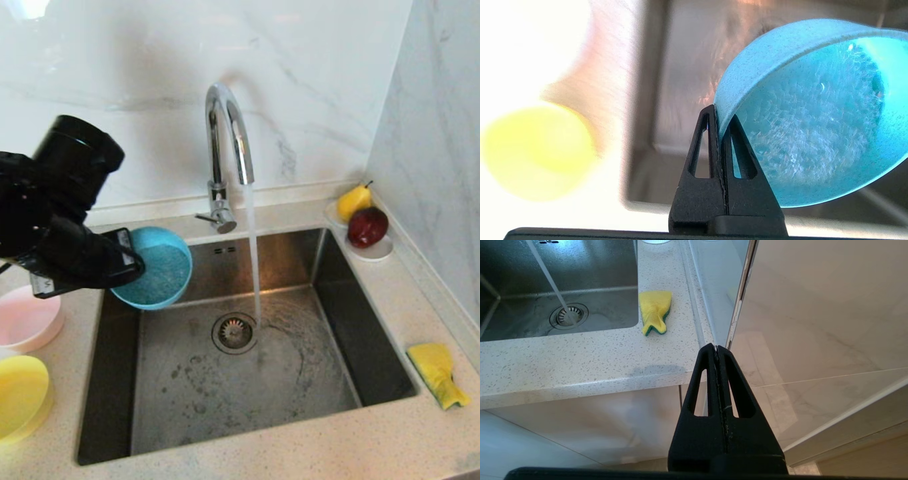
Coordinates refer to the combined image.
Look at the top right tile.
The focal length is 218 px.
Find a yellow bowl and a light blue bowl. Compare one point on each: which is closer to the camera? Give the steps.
Yellow bowl: at (537, 150), depth: about 27.9 cm
Light blue bowl: at (810, 116), depth: about 16.1 cm
Comparison: 16.1 < 27.9
Answer: light blue bowl
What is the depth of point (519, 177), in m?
0.278
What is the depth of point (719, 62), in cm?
49.5
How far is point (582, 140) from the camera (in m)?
0.278
